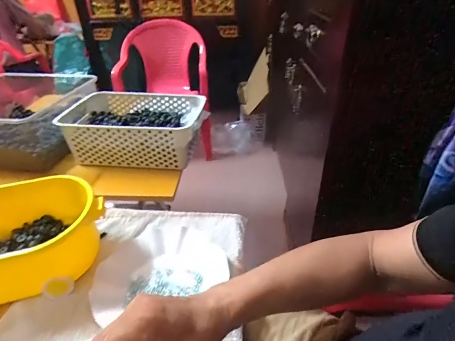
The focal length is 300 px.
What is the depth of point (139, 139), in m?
0.682
